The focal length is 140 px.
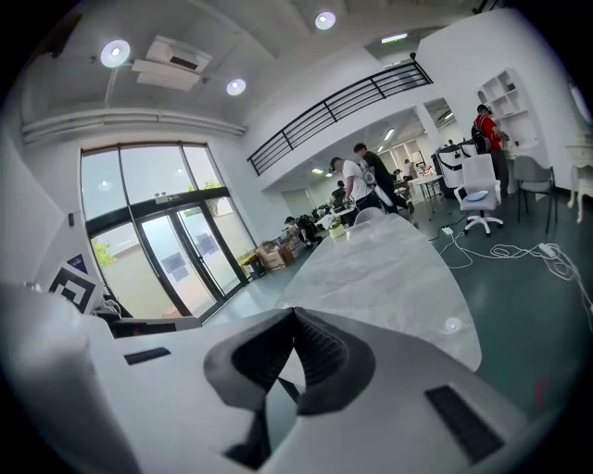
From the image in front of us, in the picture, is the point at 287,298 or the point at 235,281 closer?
the point at 287,298

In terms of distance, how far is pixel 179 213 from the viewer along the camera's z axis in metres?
2.43

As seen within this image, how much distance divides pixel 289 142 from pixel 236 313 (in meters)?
4.50

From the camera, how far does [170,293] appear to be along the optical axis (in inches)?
74.60

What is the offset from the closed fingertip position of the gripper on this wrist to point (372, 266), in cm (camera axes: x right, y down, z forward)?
(30.1, 5.1, 39.8)

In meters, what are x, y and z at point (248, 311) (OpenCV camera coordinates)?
(-0.774, 1.164, 2.051)

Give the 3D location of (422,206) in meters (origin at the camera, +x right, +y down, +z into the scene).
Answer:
(2.833, -0.740, 2.498)

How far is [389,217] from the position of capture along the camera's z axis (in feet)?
2.96

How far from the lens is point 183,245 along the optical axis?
235.5cm

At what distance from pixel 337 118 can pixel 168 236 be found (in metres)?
4.91

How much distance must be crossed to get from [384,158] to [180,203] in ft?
27.93

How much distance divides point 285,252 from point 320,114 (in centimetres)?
387.2

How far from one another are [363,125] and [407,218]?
2.42 metres

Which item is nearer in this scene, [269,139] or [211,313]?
[211,313]

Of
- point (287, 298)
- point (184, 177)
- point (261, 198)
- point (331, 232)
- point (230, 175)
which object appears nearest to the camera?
point (287, 298)

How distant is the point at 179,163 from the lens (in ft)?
8.52

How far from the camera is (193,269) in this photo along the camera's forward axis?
7.865ft

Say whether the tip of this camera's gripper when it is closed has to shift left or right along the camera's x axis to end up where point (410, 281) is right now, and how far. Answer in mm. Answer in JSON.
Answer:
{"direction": "right", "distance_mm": 331}

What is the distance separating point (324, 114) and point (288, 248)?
3756 mm

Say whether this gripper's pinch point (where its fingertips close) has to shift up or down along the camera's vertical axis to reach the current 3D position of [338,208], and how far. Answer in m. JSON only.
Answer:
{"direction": "up", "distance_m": 0.554}

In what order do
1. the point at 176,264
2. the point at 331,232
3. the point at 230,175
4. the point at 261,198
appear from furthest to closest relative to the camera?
the point at 261,198, the point at 230,175, the point at 176,264, the point at 331,232

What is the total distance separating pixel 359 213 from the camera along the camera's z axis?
130.5 centimetres

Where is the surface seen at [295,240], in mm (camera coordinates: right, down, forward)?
(-46, 21, 3921)

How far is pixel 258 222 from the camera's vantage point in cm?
399.2

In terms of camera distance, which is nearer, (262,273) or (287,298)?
(287,298)

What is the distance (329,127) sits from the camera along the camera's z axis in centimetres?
299.1

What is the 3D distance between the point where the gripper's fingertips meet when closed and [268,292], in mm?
2566
